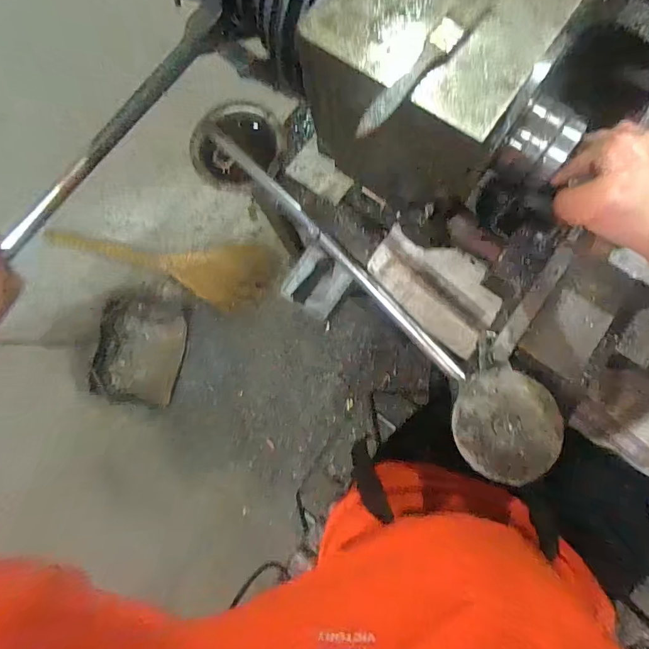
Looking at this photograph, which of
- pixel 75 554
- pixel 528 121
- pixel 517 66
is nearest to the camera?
pixel 517 66

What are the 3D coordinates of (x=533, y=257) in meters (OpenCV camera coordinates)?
(0.225, -0.073, 0.416)

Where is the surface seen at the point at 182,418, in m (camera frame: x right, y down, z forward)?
(-0.467, 0.305, 1.387)

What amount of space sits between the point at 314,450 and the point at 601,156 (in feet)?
3.765

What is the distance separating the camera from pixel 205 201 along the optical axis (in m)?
1.374

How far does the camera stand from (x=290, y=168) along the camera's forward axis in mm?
623

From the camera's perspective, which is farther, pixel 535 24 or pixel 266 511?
pixel 266 511

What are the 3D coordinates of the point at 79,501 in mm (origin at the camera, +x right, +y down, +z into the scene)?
(-708, 509, 1256)

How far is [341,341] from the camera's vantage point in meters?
1.313

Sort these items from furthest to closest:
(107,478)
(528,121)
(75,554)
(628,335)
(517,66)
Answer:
(107,478) > (75,554) > (628,335) > (528,121) > (517,66)

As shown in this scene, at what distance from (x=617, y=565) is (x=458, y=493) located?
233 millimetres

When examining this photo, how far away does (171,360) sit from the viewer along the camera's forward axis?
1.416m

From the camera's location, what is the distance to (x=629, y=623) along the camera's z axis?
0.585 metres

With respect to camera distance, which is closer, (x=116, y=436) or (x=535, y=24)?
(x=535, y=24)

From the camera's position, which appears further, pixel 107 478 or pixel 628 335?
pixel 107 478

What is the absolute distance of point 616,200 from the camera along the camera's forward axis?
277 mm

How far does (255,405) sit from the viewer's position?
4.405ft

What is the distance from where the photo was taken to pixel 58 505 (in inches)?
48.34

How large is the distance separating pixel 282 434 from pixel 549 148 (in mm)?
1155

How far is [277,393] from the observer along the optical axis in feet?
4.393

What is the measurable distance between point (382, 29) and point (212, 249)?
1.172 m

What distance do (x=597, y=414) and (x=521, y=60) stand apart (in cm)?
45.5

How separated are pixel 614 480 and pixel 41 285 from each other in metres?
1.510
